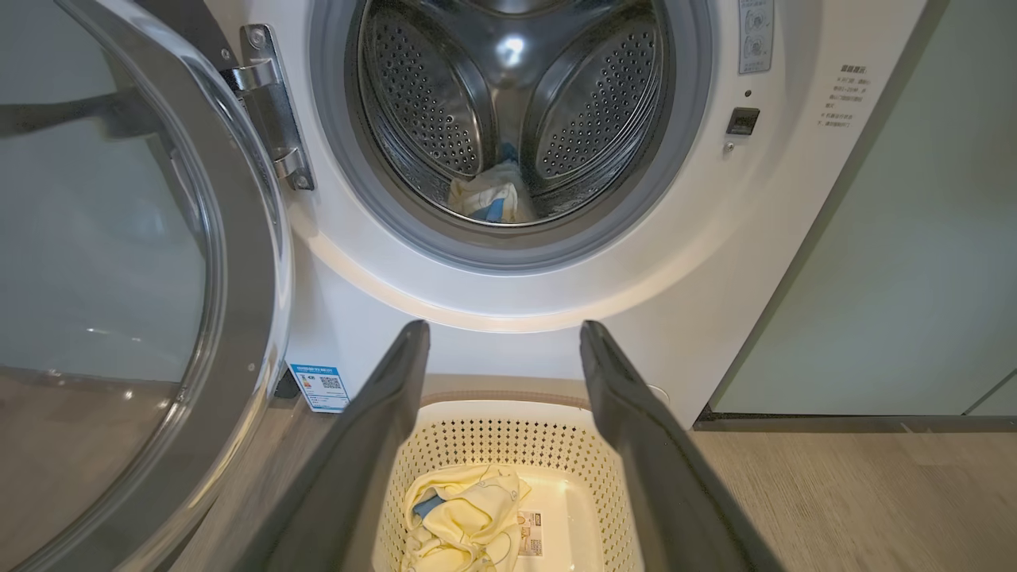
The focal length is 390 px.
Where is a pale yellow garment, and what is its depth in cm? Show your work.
Location: (464, 539)
Endpoints: (405, 518), (516, 518)
Size in pixels = 516 - 405 = 111 px
Physical size ≈ 13.4 cm
Distance from the camera = focal length * physical size / size in pixels = 390 * 13.4 / 111 = 47.1 cm
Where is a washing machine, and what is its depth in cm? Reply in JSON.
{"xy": [665, 112], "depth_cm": 34.0}
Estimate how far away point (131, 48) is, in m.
0.172
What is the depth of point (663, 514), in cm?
6.1
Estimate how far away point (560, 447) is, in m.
0.544
